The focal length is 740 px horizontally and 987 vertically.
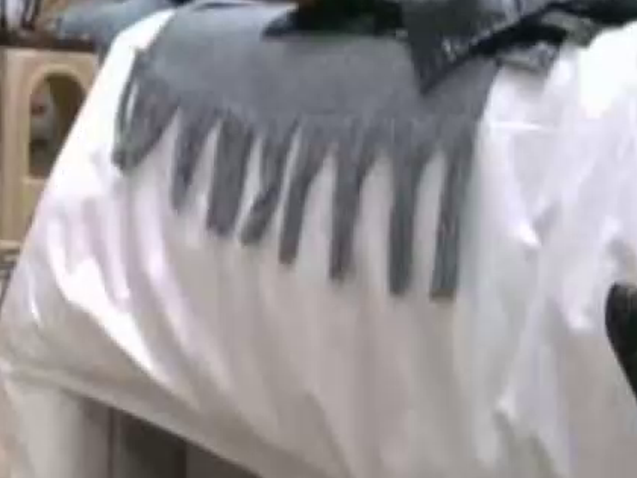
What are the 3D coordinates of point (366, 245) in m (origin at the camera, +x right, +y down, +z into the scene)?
(0.033, 0.004, 0.551)

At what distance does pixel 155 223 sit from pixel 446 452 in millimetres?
360

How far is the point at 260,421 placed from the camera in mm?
639

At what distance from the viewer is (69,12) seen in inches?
84.04

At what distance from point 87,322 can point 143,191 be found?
134 mm

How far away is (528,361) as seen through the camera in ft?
1.54

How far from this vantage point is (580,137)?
46.5 centimetres

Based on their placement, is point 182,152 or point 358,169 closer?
point 358,169

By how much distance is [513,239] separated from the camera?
48.0cm

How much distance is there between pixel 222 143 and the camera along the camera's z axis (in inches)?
26.62

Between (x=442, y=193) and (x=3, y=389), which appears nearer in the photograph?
(x=442, y=193)

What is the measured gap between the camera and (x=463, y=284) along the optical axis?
0.50 m

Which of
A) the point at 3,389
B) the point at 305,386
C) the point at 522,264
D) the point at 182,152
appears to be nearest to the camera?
the point at 522,264

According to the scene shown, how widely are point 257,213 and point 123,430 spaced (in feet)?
1.25

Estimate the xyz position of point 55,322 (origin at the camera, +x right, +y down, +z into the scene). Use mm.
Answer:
(-304, 72, 822)

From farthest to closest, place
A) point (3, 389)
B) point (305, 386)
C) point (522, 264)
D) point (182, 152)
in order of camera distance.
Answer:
point (3, 389), point (182, 152), point (305, 386), point (522, 264)

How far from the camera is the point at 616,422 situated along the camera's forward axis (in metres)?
0.44

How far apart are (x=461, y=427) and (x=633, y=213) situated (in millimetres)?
143

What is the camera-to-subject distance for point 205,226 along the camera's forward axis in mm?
683

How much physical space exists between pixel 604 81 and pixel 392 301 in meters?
0.17

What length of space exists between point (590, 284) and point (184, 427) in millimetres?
424

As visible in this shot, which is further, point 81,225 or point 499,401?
point 81,225

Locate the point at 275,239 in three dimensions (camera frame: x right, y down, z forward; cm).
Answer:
(-3.7, 0.0, 61.9)
